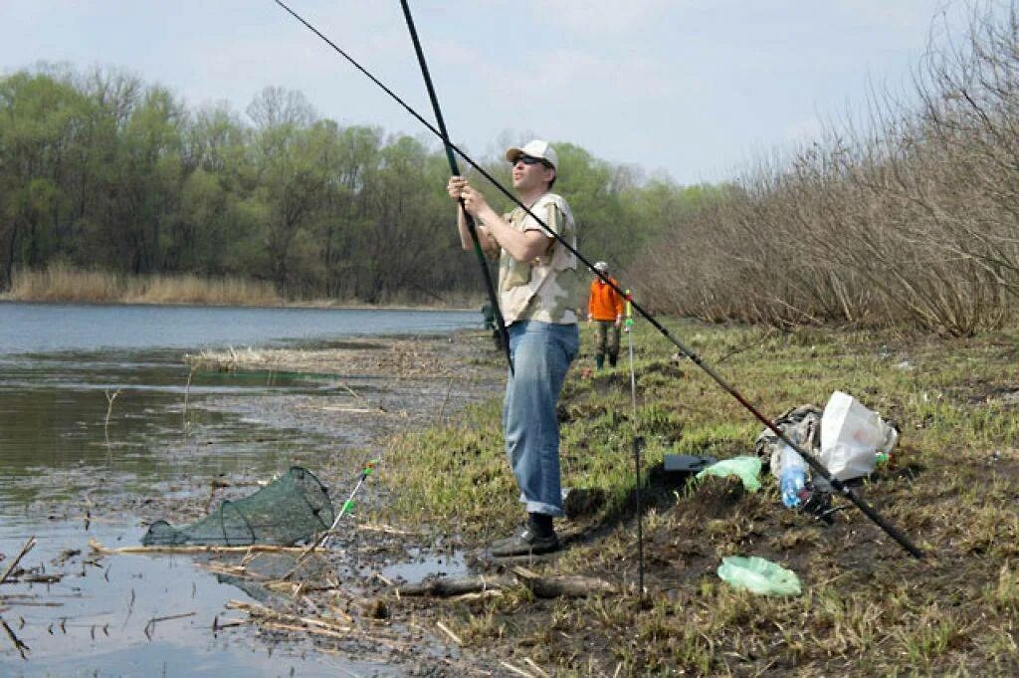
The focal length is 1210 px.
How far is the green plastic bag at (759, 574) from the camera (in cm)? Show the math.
Endpoints: (718, 565), (801, 587)
Real size ~ 38.6 cm
Size in the image = sqrt((801 - 718)**2 + (587 - 565)**2) = 86 px
Distance = focal length * real size / size in the image = 1210 * 38.6 / 86 = 543.1 cm
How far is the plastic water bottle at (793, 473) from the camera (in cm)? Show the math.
Endpoints: (790, 446), (786, 507)
Real size ~ 31.4 cm
Size in the image = sqrt((790 - 786)**2 + (507 - 446)**2) = 61 px
Distance = focal length * real size / size in the image = 1210 * 31.4 / 61 = 622.9 cm
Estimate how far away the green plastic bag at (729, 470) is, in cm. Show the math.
Endpoints: (698, 472), (761, 488)
Real size ~ 35.4 cm
Size in the image = sqrt((761 - 698)**2 + (488 - 472)**2) = 65 px
Distance = focal length * real size / size in the image = 1210 * 35.4 / 65 = 659.0 cm
